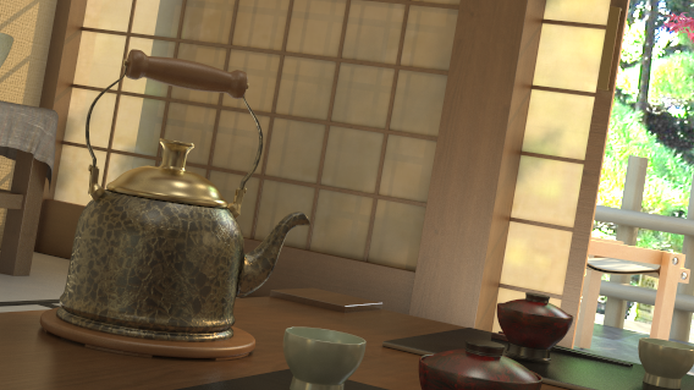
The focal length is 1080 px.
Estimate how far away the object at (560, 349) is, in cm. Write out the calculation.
Endpoints: (492, 338), (633, 366)
True size ≈ 20.3 cm
Apparent size = √((633 - 492)² + (366 - 338)²) = 144 px
Distance = focal length · true size / apparent size = 1080 · 20.3 / 144 = 152.2 cm
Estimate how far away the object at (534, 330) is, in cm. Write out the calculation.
Endpoints: (497, 318), (573, 318)
True size ≈ 9.8 cm
Apparent size = 573 - 497 = 76 px
Distance = focal length · true size / apparent size = 1080 · 9.8 / 76 = 139.3 cm
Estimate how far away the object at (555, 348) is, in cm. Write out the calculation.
Endpoints: (491, 337), (633, 366)
True size ≈ 20.2 cm
Apparent size = √((633 - 491)² + (366 - 337)²) = 145 px
Distance = focal length · true size / apparent size = 1080 · 20.2 / 145 = 150.5 cm
